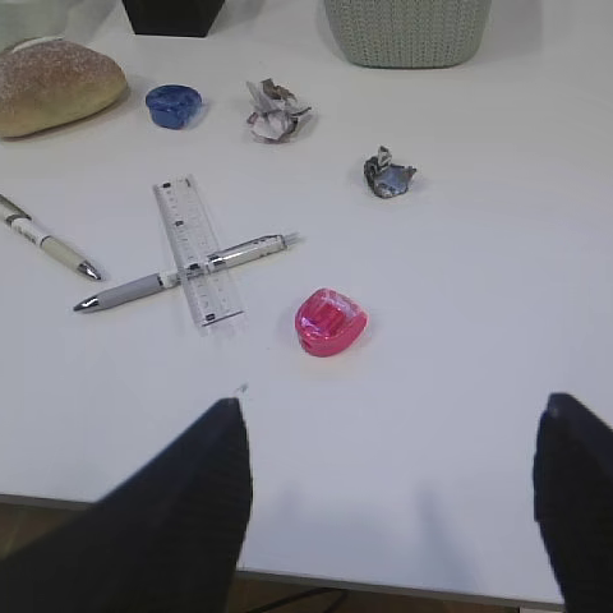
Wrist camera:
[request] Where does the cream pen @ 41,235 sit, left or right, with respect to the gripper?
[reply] Left.
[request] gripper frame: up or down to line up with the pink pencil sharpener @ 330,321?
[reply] It's down in the gripper's frame.
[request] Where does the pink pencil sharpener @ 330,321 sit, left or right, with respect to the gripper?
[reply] Left.
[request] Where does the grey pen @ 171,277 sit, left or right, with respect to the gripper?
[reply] Left.
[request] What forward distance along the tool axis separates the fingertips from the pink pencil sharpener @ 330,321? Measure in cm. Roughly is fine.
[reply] I'd say 23 cm.
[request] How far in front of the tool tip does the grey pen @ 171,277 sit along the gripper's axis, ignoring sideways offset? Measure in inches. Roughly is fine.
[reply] Around 11 in to go.
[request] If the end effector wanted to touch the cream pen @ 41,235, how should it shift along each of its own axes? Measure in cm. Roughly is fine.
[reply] Move 23 cm left, 8 cm down and 32 cm forward.
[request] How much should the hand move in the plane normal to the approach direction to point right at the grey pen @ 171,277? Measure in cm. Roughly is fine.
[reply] Aligning the claw with the grey pen @ 171,277 in the end effector's frame takes 14 cm left and 9 cm down.
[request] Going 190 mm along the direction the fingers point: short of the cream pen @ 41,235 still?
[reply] Yes
